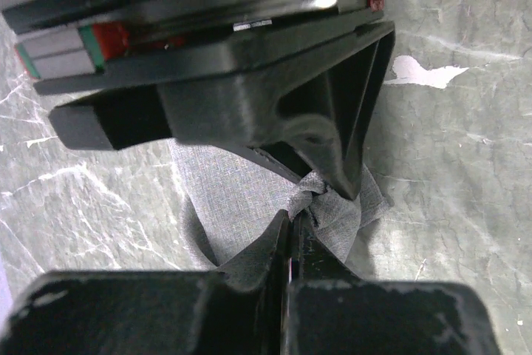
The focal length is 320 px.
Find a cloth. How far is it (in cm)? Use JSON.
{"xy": [237, 194], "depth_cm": 20.6}
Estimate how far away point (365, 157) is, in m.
0.176
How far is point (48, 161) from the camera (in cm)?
34.1
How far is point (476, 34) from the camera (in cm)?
14.2
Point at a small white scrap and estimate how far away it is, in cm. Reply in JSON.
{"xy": [411, 74], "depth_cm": 15.7}
